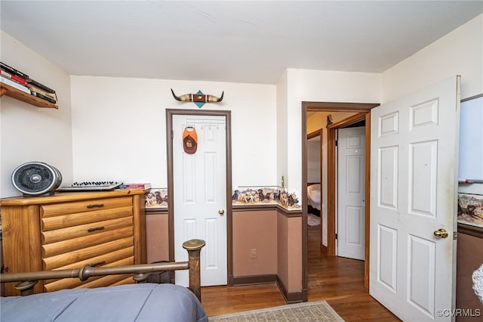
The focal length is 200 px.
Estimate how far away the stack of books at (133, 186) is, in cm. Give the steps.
Edges: (119, 187), (151, 186)
Real span ≈ 33.0 cm
Span in pixels = √((151 − 119)² + (187 − 186)²) = 32 px
Depth = focal length × real span ÷ span in pixels = 200 × 33.0 ÷ 32 = 206.2 cm
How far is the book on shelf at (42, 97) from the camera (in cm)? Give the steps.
Edges: (30, 92), (56, 102)
Real span ≈ 22.2 cm
Span in pixels = √((56 − 30)² + (102 − 92)²) = 28 px
Depth = focal length × real span ÷ span in pixels = 200 × 22.2 ÷ 28 = 158.6 cm
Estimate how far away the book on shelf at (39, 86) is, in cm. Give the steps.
Edges: (27, 79), (54, 93)
Real span ≈ 24.2 cm
Span in pixels = √((54 − 27)² + (93 − 79)²) = 30 px
Depth = focal length × real span ÷ span in pixels = 200 × 24.2 ÷ 30 = 161.3 cm
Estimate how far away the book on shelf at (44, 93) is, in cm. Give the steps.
Edges: (27, 85), (56, 97)
Real span ≈ 25.1 cm
Span in pixels = √((56 − 27)² + (97 − 85)²) = 31 px
Depth = focal length × real span ÷ span in pixels = 200 × 25.1 ÷ 31 = 161.9 cm
